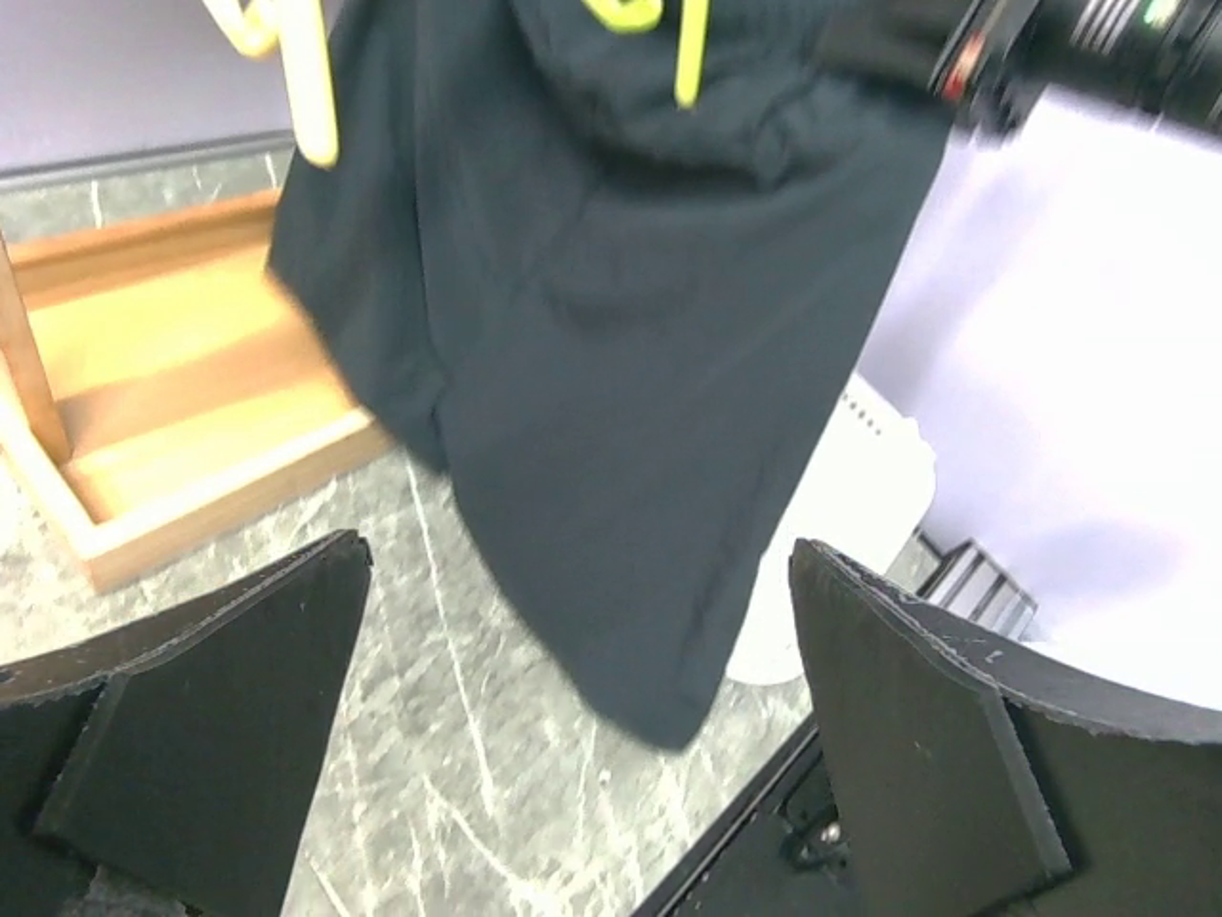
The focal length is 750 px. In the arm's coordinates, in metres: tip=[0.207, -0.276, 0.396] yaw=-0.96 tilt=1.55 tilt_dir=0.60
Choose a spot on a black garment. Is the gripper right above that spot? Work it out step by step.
Black garment: pixel (600, 295)
Spot straight below the gripper: (346, 870)
Gap right in the image: about 0.055 m
Gap up in the image: about 0.263 m
Image right, in the arm's axes = (cos(yaw), sin(yaw)) = (cos(-0.96), sin(-0.96)) = (0.574, -0.819)
Image up, in the arm's axes = (-sin(yaw), cos(yaw)) = (0.819, 0.574)
Move = gap right * image right + gap up * image up = 0.055 * (0.574, -0.819) + 0.263 * (0.819, 0.574) = (0.247, 0.106) m
Goal = tip + move = (0.207, -0.276) + (0.247, 0.106) = (0.454, -0.170) m
Length of the move = sqrt(0.247^2 + 0.106^2) = 0.269 m
Lined up (within 0.02 m)? 0.269 >= 0.02, so no
